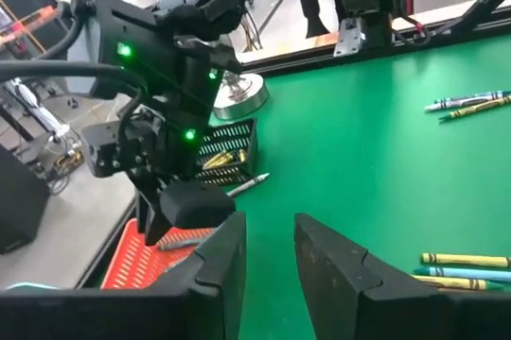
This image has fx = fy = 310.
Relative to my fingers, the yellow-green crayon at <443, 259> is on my right.
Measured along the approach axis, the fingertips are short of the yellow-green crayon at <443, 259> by 0.15 m.
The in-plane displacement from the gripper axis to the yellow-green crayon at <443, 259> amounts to 0.18 m right and 0.12 m down.
